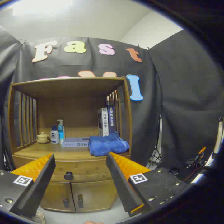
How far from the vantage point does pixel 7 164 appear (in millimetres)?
444

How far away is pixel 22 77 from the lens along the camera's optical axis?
2.180 ft

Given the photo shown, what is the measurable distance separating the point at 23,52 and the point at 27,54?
104mm

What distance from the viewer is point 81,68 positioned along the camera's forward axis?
2.869 ft

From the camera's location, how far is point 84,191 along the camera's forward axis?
325 mm

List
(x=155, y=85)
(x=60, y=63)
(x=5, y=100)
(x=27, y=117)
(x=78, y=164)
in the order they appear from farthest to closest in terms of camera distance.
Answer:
1. (x=155, y=85)
2. (x=60, y=63)
3. (x=5, y=100)
4. (x=27, y=117)
5. (x=78, y=164)

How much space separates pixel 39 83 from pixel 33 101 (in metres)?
0.32

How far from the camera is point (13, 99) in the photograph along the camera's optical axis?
0.31 metres

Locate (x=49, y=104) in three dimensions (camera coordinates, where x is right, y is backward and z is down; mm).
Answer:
(-465, -657, -66)

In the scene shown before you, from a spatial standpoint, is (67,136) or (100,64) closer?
(67,136)

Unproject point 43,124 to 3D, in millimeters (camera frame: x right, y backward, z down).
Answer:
(-499, -623, 104)

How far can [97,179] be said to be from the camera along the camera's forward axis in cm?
35.3

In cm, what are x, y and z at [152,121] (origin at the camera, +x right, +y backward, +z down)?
(44.3, -102.8, 11.0)

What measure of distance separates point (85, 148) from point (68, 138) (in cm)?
19.5

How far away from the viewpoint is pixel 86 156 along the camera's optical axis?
14.94 inches

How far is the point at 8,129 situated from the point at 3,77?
75.9 centimetres

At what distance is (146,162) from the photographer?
103.8cm

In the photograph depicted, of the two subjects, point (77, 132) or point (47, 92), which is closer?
point (47, 92)

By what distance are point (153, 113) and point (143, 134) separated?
0.853ft

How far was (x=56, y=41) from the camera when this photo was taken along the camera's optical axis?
83.7 cm

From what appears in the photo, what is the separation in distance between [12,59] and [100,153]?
4.490 ft

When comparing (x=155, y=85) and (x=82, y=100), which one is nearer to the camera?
(x=82, y=100)

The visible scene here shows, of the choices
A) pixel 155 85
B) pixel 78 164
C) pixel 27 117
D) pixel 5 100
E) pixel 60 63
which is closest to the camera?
pixel 78 164
